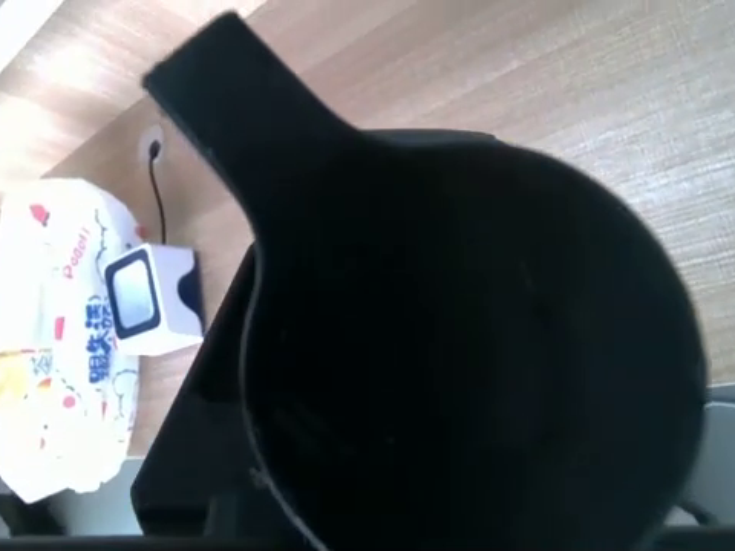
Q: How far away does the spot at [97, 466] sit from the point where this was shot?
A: 21.4 inches.
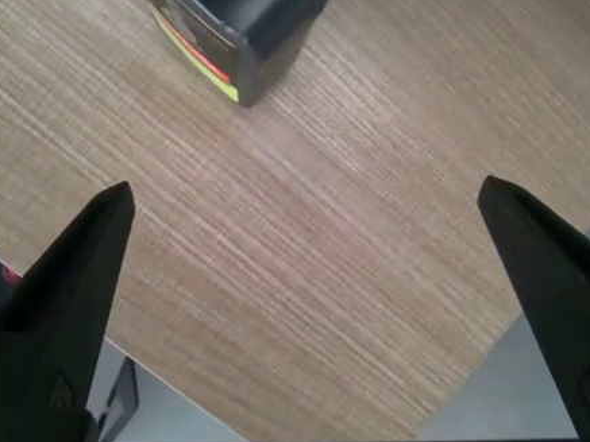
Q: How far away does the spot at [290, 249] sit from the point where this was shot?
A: 8.6 inches.
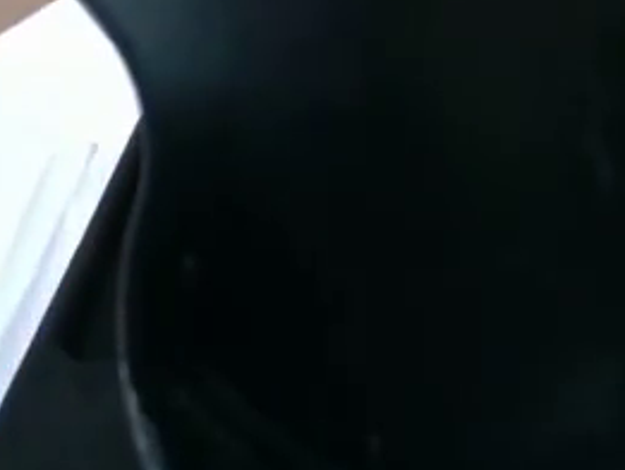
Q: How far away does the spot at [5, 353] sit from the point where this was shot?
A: 10.0 inches.
